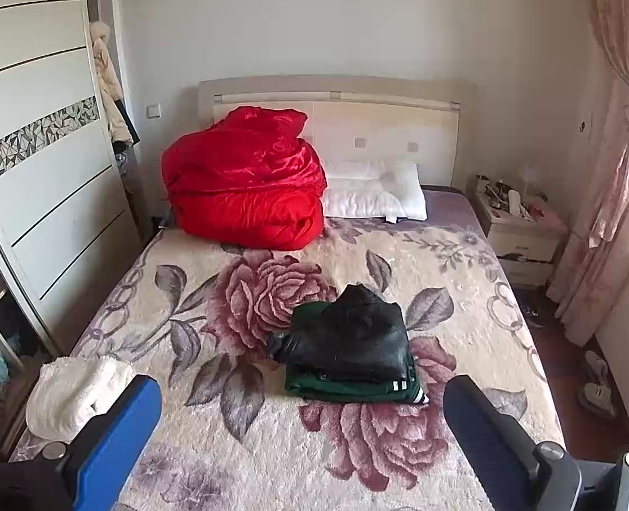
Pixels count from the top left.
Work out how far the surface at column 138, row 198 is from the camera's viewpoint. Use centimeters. 194.9
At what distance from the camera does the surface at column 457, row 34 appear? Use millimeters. 1322
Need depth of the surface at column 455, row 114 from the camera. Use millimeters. 1487
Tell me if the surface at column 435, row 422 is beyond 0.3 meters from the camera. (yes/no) Yes
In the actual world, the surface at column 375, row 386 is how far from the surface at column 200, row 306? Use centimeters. 58.4
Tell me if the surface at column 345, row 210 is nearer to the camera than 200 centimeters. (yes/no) Yes
